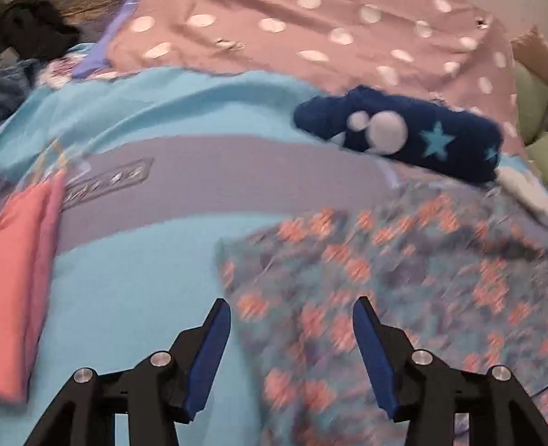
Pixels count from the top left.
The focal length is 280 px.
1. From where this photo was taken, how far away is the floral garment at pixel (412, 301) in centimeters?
18.9 cm
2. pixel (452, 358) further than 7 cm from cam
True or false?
true
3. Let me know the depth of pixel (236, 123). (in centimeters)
41.1 cm
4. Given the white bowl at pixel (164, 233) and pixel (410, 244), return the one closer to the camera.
can't see any white bowl
